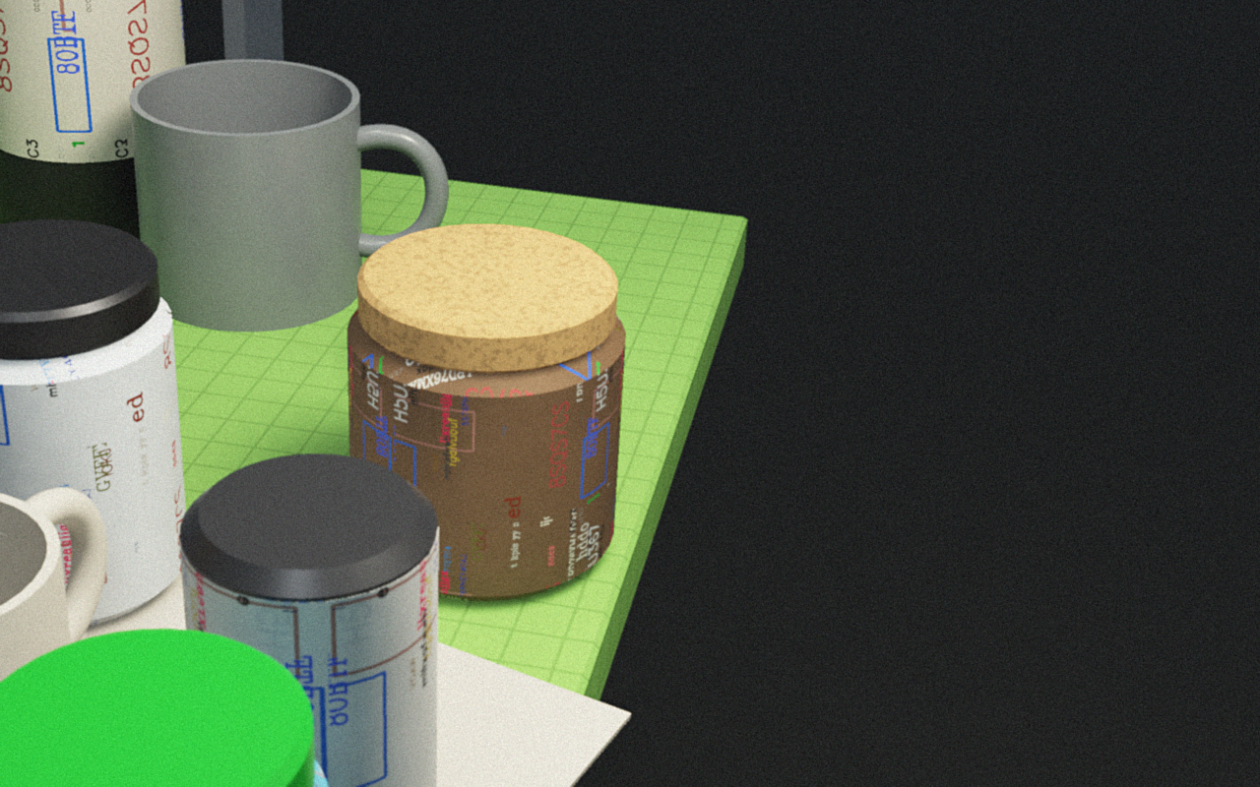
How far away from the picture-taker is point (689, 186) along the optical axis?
318.2 cm

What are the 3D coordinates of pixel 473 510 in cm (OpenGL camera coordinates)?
(-4.8, -3.6, -56.3)

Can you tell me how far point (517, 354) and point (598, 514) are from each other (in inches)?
2.86

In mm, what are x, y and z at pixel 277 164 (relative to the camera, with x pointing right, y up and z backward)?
(-137, 89, -712)

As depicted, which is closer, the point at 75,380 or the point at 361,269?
the point at 75,380

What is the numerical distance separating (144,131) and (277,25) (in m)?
2.800

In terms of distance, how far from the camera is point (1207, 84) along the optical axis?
384.2 cm

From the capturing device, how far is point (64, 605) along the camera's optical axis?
1.534 ft

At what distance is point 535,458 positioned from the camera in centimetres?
55.8

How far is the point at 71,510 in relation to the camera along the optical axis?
0.506 m

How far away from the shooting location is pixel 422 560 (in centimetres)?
37.3

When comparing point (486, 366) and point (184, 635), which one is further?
point (486, 366)

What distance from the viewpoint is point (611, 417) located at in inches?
22.78

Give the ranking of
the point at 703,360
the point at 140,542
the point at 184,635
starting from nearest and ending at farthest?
the point at 184,635 < the point at 140,542 < the point at 703,360

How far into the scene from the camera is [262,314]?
739mm

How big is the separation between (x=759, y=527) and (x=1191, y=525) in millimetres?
547

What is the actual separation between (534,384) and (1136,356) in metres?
2.283

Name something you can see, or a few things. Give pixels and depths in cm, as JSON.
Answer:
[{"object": "mug", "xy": [261, 193], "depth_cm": 71.5}]
